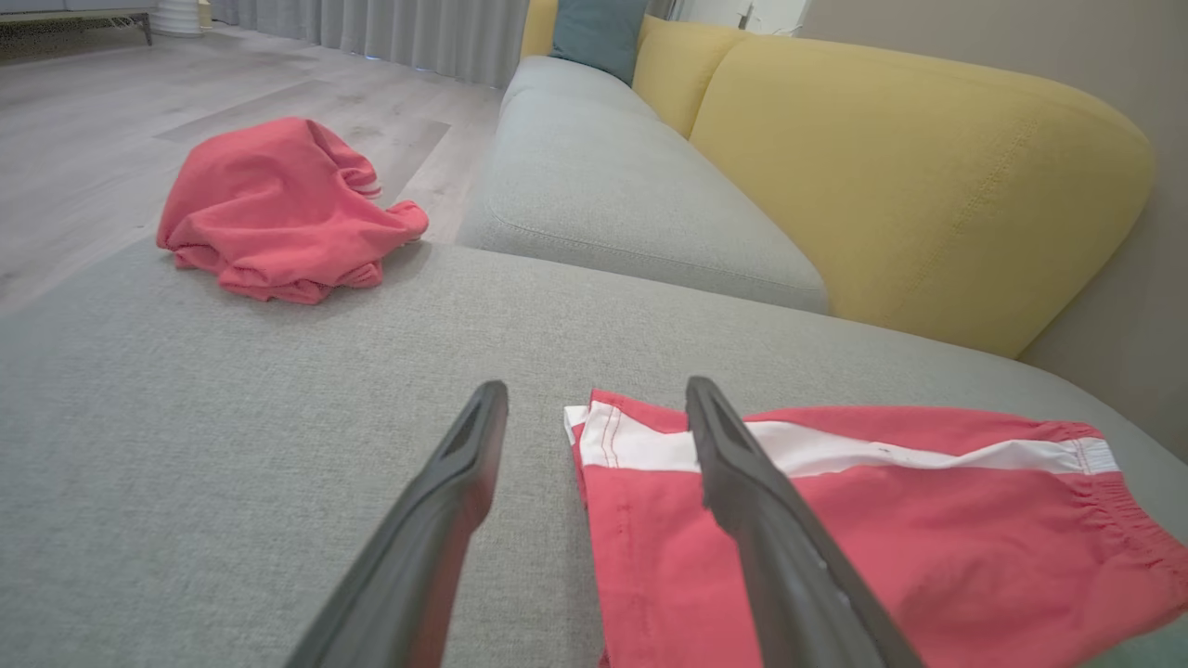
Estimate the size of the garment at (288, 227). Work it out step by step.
True size ≈ 14.6 cm
Edge pixels: (196, 147), (357, 287)
Apparent size = √((357 - 196)² + (287 - 147)²) = 213 px
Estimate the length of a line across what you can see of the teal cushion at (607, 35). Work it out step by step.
True size ≈ 43.7 cm
Edge pixels: (555, 25), (637, 42)
Apparent size = √((637 - 555)² + (42 - 25)²) = 84 px
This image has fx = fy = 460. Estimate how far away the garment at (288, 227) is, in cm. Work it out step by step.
Depth = focal length × true size / apparent size = 460 × 14.6 / 213 = 31.5 cm
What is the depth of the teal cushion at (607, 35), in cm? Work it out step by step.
Depth = focal length × true size / apparent size = 460 × 43.7 / 84 = 239.3 cm
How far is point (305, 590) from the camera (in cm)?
16.2
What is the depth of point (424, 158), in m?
1.678
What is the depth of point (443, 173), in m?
1.601
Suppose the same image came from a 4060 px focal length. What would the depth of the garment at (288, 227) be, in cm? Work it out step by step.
Depth = focal length × true size / apparent size = 4060 × 14.6 / 213 = 278.3 cm
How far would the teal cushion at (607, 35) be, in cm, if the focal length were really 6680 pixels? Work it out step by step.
Depth = focal length × true size / apparent size = 6680 × 43.7 / 84 = 3475.2 cm
